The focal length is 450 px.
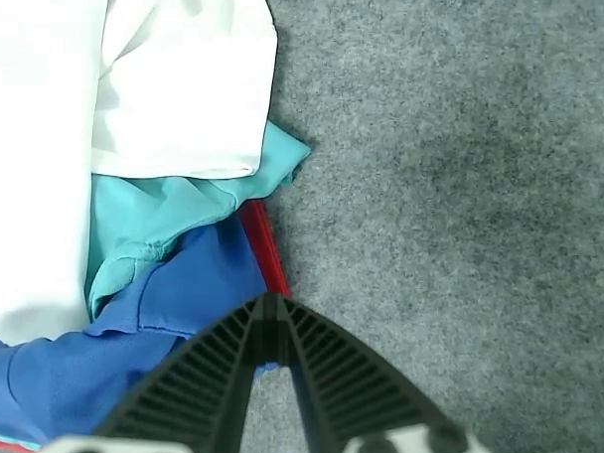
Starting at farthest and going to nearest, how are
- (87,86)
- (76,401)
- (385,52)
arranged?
(385,52) > (87,86) > (76,401)

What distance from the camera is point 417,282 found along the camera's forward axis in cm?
25.7

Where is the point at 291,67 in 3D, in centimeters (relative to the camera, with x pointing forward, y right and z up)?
(27.3, -0.6, 9.7)

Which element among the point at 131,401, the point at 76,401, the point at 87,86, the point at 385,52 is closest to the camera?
the point at 131,401

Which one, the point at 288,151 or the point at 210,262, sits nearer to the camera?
the point at 210,262

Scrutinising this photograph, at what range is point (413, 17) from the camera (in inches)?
10.41

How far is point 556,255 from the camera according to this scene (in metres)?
0.247

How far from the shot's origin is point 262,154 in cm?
25.1

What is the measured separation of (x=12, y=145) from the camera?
0.246m

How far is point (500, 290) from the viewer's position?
0.250m

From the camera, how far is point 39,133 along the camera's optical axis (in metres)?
0.242

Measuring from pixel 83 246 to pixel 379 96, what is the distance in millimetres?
185

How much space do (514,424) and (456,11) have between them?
0.771ft

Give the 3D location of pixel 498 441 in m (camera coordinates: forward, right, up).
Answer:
(0.246, 0.108, -0.118)

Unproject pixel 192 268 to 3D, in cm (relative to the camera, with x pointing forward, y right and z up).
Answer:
(21.0, -5.1, -2.0)

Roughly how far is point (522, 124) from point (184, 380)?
0.234 m

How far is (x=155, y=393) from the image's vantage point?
0.091 m

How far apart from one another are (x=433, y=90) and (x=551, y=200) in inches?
3.53

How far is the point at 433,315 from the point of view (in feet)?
0.835

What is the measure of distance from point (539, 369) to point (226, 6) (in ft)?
0.888

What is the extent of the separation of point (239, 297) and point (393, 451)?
0.153 meters

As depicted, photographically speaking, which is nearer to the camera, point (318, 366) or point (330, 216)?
point (318, 366)

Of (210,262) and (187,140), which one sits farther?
(187,140)
